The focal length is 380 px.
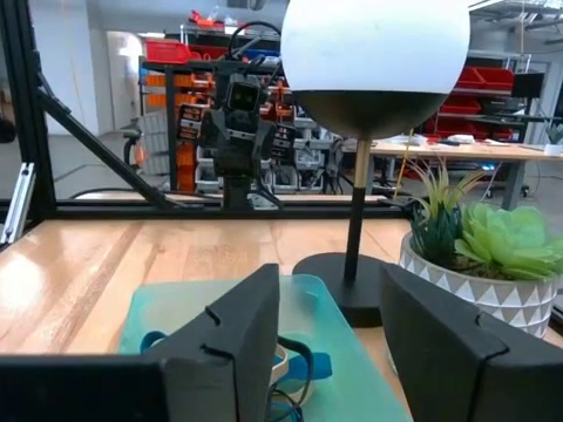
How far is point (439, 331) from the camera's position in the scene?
0.070 meters

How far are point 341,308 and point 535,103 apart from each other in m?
4.996

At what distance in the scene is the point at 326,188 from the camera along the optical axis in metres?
2.488

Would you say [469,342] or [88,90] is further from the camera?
[88,90]

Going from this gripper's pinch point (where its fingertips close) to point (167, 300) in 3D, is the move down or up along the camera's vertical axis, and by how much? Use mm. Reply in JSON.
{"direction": "down", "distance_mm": 69}

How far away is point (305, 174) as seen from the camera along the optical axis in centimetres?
243.4

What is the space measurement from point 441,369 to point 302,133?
2311mm

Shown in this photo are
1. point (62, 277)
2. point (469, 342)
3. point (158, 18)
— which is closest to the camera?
point (469, 342)

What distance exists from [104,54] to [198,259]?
518.3 cm

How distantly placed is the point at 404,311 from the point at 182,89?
2.616m

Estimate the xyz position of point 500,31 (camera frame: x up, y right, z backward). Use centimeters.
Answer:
(234.5, 285.0, -487.3)

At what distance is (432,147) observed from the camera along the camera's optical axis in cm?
259.6

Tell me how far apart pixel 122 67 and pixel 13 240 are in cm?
508.7

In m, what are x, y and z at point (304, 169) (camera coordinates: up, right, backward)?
(0.262, 0.147, -2.415)

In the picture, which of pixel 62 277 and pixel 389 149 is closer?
pixel 62 277

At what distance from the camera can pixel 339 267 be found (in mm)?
513

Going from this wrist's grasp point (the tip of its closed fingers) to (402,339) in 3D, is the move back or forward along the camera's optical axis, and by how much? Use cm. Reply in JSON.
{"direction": "back", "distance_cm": 2.1}

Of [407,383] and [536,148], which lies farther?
[536,148]

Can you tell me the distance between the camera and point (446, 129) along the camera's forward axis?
4.066 metres

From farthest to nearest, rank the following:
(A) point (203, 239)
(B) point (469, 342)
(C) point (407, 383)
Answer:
(A) point (203, 239), (C) point (407, 383), (B) point (469, 342)

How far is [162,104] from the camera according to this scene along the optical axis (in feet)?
8.442

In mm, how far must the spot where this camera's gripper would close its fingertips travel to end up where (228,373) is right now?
57

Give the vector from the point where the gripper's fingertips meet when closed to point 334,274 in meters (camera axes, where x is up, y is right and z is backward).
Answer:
(-0.063, 0.056, -0.381)

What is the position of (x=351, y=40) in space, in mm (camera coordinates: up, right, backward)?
(158, 65, -353)

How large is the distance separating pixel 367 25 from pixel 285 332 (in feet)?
1.045

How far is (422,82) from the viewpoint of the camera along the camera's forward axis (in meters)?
0.355

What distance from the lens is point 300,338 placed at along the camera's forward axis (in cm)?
41.1
